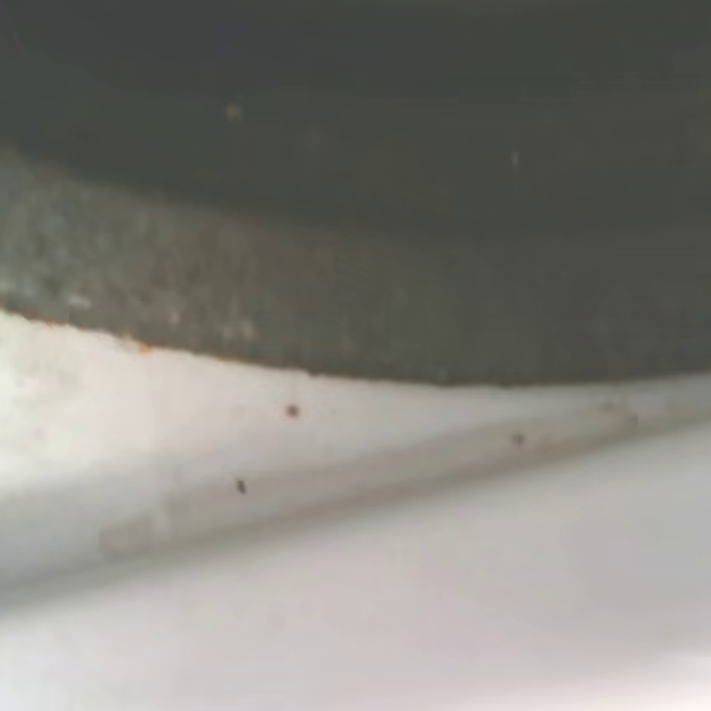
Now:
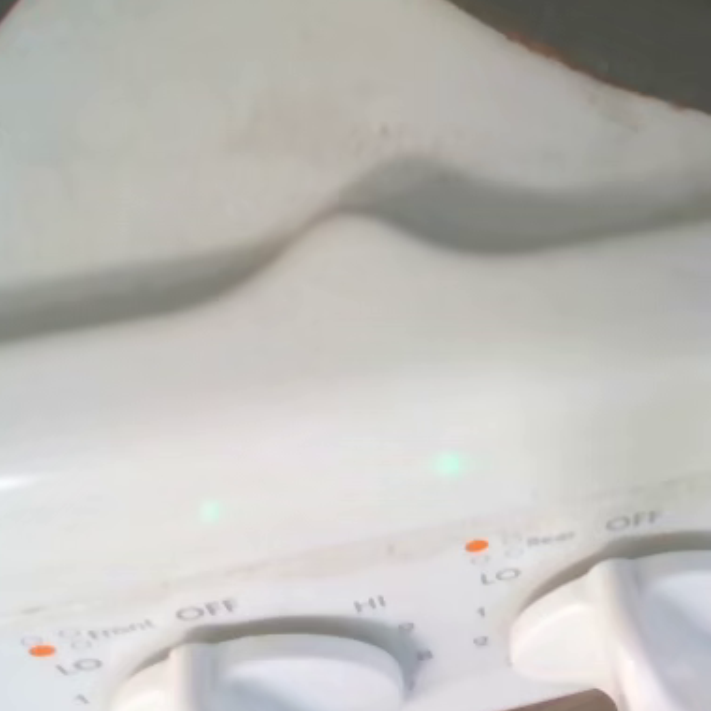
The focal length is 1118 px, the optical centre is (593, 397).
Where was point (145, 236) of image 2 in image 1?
out of view
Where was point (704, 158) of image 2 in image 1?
[192, 429]
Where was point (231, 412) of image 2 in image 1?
out of view
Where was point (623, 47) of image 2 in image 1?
[23, 260]
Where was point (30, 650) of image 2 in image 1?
out of view
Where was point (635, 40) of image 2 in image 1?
[41, 247]
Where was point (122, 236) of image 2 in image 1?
out of view
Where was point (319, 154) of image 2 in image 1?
out of view
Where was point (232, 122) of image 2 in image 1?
out of view
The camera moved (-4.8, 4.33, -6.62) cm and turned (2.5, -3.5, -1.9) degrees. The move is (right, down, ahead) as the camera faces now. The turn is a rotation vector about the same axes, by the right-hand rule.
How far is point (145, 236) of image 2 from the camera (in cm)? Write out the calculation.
Same point in image 1: out of view, so can't triangulate
Depth ≈ 16.3 cm
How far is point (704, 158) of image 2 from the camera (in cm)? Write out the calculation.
Same point in image 1: (192, 429)
Lens distortion: small
With the camera's turn undone = (192, 429) rotated by (-2.5, 3.5, 1.9) degrees = (265, 465)
Disparity in x = 265 − 704 = -439 px
Pixels from centre = 265 − 593 = -328 px
Depth = (focal length × move right − pixels from centre × move ahead) / disparity = (1118 × (-4.8) − (-328) × (-6.62)) / (-439) = (-5366.4 − 2171.36) / (-439) = -7537.76 / (-439) = 17.2 cm
